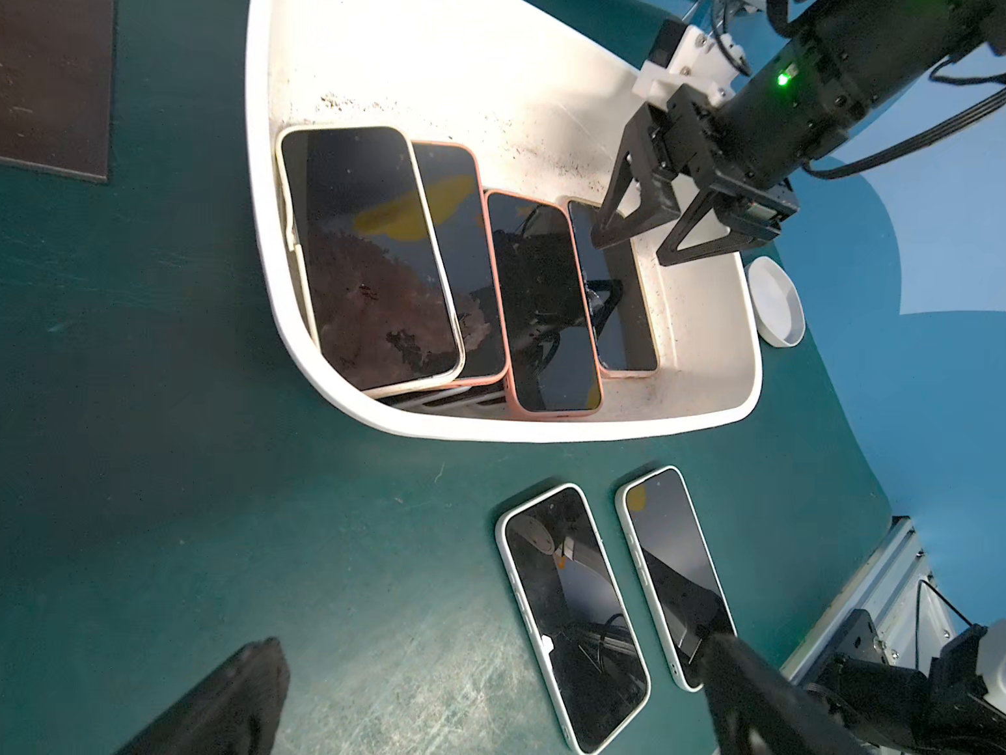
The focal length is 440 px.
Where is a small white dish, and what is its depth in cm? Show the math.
Pixel: (775, 297)
Edges: (766, 257), (786, 347)
Apparent size = √((786 − 766)² + (347 − 257)²) = 92 px
Physical size ≈ 10.8 cm
Depth = focal length × physical size / apparent size = 440 × 10.8 / 92 = 51.7 cm
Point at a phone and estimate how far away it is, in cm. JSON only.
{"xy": [563, 582], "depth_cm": 28.4}
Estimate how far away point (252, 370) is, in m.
0.23
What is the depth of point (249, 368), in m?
0.23
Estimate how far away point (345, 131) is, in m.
0.24
